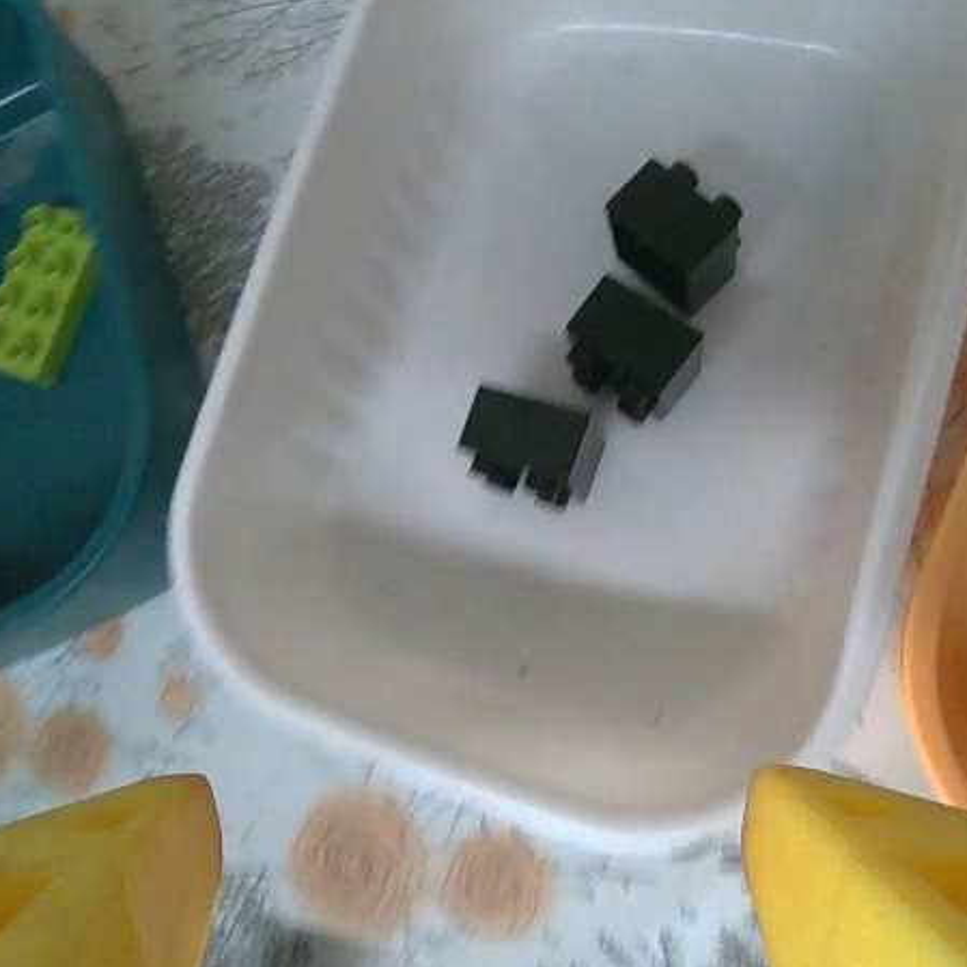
In this frame, does nudging the small black plastic cube at (677, 235) right put more distance between it and the gripper?
A. Yes
B. No
Answer: A. Yes
Toward which side edge of the image should the white tray at (591, 666) be moved to line up with the gripper?
A. left
B. right
Answer: A. left
Relative to the photo, should the small black plastic cube at (677, 235) be pushed down or up so it arrives at the white tray at (591, 666)?
A. down
B. up
Answer: A. down
